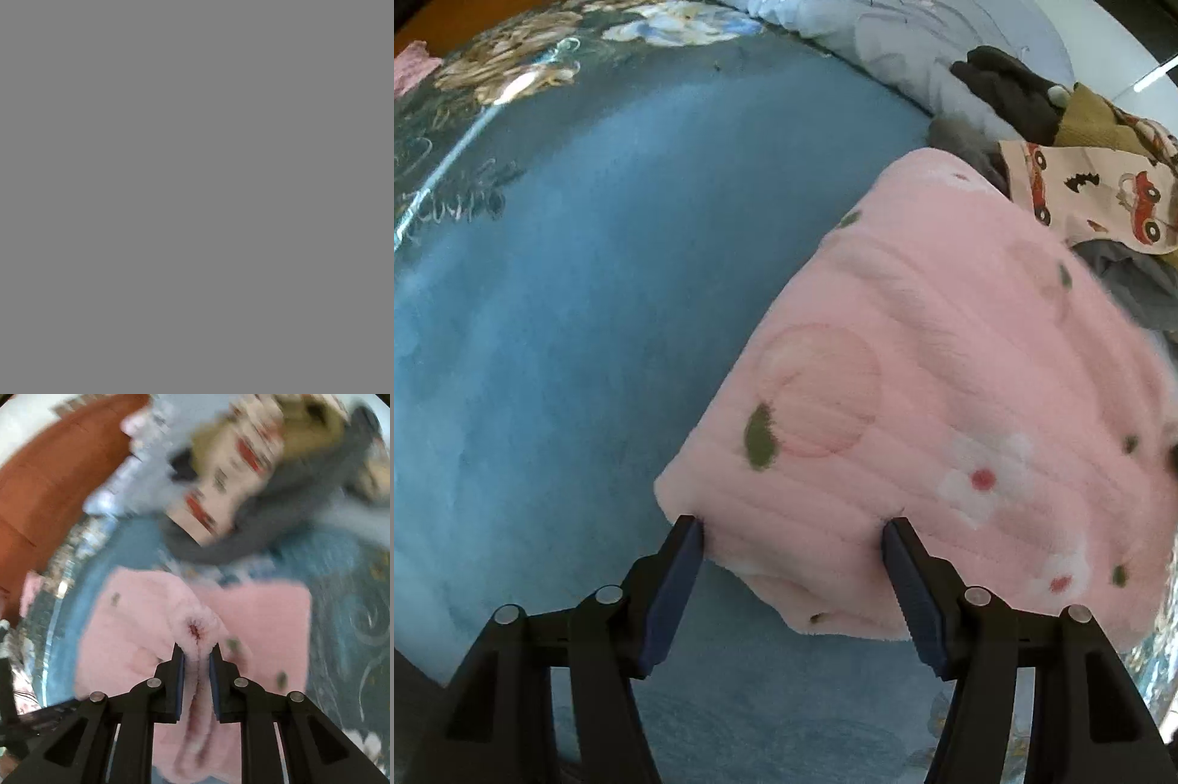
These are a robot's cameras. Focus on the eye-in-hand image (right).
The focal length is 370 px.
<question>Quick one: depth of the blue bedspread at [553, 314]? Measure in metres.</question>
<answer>0.154</answer>
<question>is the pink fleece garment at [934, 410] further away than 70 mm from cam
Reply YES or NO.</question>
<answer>YES</answer>
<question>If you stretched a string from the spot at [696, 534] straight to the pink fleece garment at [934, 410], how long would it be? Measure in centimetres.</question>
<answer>9.3</answer>
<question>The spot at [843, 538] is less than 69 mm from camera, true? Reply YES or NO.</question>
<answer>NO</answer>
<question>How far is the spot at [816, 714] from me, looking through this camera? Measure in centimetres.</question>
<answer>13.6</answer>
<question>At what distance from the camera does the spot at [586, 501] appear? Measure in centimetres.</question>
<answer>13.9</answer>
